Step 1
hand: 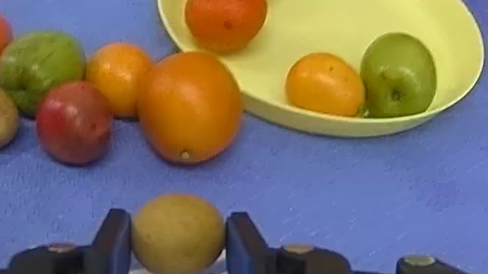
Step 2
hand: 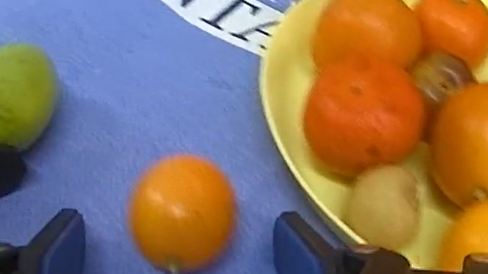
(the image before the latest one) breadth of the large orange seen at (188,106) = 4.0 centimeters.
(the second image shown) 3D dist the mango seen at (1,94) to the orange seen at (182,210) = 7.3 centimeters.
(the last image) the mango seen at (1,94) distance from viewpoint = 17.4 centimeters.
